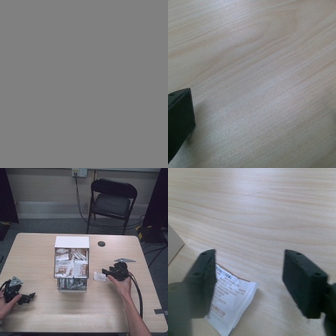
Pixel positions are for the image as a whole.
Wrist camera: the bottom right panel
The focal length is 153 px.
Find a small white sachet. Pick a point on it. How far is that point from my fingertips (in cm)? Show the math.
Where the fingertips would meet: at (248, 260), depth: about 11.2 cm
Small white sachet: at (232, 302), depth: about 12.8 cm
Forward = object depth - fingertip depth = 12.8 - 11.2 = 1.6 cm
Right of the fingertips: about -1.2 cm
Down from the fingertips: about 3.6 cm
Straight-line distance = sqrt(forward^2 + right^2 + down^2) = sqrt(1.6^2 + (-1.2)^2 + 3.6^2) = 4.1 cm
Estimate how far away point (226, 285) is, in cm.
13.8
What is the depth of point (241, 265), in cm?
15.2
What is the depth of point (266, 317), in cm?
12.0
